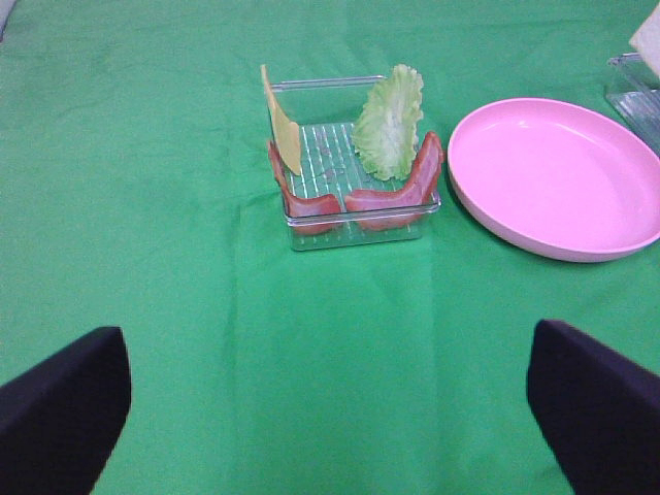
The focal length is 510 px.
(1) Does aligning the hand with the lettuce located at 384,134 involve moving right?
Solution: yes
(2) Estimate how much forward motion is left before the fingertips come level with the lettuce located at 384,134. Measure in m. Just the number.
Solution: 0.391
